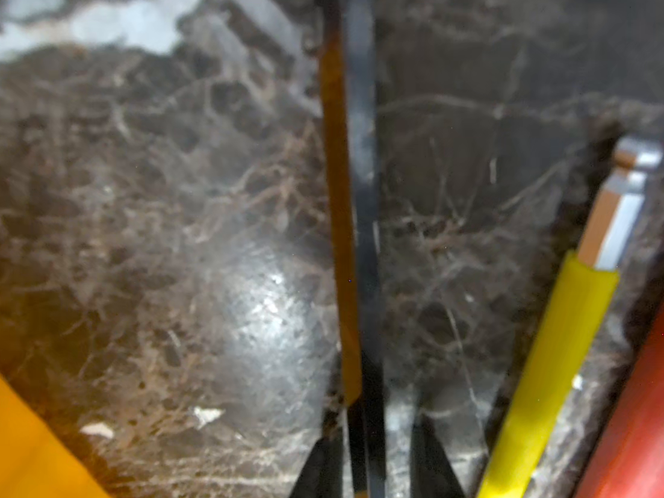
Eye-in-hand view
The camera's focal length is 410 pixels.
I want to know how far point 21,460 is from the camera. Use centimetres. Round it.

about 10 centimetres

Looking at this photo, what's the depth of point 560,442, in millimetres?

about 91 millimetres

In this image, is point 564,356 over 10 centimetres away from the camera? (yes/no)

no

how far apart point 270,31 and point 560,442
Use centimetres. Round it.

about 10 centimetres

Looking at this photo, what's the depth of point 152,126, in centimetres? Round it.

about 7 centimetres

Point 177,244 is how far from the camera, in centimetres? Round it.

about 8 centimetres

